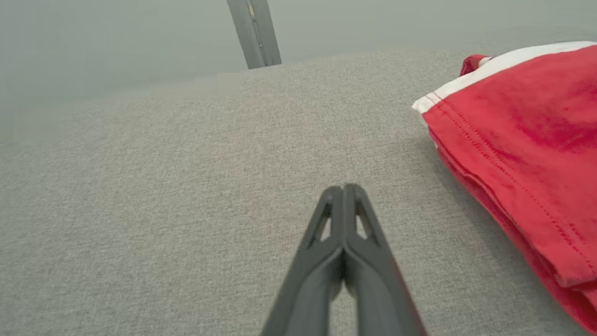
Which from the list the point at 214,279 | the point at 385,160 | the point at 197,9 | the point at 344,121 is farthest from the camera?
the point at 197,9

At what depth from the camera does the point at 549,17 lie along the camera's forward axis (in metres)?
0.690

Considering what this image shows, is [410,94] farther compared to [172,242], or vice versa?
[410,94]

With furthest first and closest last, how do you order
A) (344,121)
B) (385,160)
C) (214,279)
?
(344,121)
(385,160)
(214,279)

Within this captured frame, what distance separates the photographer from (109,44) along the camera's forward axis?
28.31 inches

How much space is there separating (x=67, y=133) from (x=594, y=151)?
44.4cm

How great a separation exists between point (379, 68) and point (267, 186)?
205 millimetres

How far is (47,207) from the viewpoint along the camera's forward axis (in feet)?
0.918

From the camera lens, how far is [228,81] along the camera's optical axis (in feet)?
1.379

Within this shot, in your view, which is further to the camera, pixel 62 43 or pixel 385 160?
pixel 62 43

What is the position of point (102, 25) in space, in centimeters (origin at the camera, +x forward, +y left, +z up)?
(69.7, 37.6, 27.5)

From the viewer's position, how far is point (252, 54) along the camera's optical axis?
745 millimetres

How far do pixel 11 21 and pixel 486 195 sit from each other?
875 millimetres

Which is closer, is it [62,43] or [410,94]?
[410,94]

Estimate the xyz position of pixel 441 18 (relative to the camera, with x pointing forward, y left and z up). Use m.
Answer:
(0.696, -0.299, 0.312)

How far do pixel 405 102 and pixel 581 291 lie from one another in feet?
0.654

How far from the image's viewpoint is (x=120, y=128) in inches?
14.15

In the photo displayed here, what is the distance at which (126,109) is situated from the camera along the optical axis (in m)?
0.402

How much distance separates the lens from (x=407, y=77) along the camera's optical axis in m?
0.337

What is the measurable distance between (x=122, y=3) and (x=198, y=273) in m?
0.655

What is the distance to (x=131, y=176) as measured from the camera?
287 millimetres

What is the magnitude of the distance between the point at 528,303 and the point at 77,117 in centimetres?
45.9

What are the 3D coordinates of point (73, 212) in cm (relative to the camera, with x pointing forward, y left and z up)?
(26.9, 16.5, -3.3)
